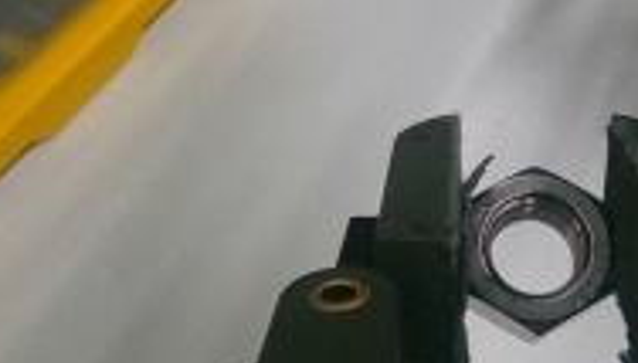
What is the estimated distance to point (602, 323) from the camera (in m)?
0.265

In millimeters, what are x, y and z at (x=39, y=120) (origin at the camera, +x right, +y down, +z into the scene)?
(-96, -22, 284)

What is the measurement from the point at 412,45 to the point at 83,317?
0.169 m

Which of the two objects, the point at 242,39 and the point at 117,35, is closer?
the point at 117,35

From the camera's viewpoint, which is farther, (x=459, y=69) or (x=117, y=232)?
(x=459, y=69)

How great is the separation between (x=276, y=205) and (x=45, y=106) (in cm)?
8.7

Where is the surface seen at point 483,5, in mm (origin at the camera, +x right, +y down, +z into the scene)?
(79, -85, 342)

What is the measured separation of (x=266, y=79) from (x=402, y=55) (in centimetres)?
6.0

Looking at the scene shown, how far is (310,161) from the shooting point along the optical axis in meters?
0.296

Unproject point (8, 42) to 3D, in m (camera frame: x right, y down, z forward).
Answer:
(-0.102, -0.048, 0.271)

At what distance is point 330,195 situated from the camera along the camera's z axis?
0.289 meters

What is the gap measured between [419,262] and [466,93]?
25.1 cm

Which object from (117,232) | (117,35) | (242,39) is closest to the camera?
(117,232)

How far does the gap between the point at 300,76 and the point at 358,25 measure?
39 millimetres

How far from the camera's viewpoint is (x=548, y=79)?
321mm

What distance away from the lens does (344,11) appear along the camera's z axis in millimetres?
335

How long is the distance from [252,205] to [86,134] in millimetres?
69

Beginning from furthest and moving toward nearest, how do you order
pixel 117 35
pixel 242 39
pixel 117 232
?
1. pixel 242 39
2. pixel 117 35
3. pixel 117 232

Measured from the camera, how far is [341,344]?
0.213ft

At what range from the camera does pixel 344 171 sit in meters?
0.295

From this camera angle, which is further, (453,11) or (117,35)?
(453,11)

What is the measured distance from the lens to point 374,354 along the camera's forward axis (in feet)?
0.207

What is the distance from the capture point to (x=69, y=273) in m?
0.271
